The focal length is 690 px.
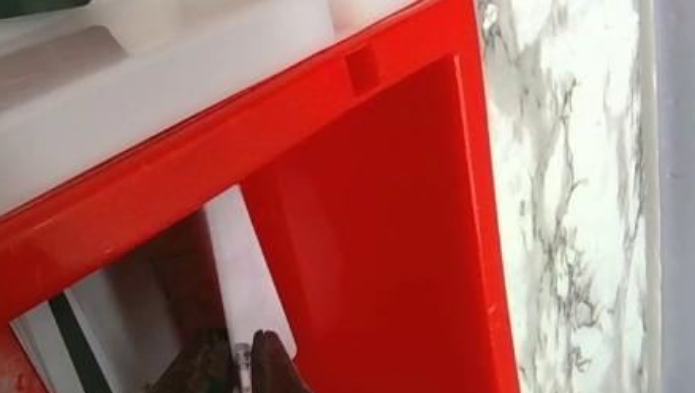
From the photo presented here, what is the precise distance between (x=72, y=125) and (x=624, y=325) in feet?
1.416

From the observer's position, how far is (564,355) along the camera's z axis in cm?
38.6

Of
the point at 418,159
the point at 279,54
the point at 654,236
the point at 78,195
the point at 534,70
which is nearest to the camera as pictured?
the point at 78,195

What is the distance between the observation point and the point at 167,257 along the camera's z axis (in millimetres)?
173

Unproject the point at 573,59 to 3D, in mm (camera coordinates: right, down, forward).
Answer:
(106, -64, 349)

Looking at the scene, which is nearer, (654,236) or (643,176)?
(643,176)

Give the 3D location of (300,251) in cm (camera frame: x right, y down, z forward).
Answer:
(-1.3, 1.5, 18.7)

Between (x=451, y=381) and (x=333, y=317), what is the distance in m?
0.037

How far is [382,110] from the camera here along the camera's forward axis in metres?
0.147

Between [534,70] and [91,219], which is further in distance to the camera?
[534,70]

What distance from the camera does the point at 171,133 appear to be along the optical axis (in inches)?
3.53

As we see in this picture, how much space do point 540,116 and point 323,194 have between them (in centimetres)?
19.0

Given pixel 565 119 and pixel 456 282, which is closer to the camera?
pixel 456 282

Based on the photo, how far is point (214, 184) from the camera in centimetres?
9.4

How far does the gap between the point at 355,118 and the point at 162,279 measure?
2.59 inches

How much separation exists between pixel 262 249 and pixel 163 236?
3.6cm

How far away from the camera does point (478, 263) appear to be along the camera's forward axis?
0.505 ft

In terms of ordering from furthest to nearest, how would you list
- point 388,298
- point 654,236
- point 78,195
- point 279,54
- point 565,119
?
point 654,236, point 565,119, point 388,298, point 279,54, point 78,195

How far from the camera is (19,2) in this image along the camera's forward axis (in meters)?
0.139

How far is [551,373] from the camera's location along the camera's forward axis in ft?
1.239

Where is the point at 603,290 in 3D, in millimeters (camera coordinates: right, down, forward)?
(148, 56, 416)

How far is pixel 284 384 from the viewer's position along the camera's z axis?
0.103 metres
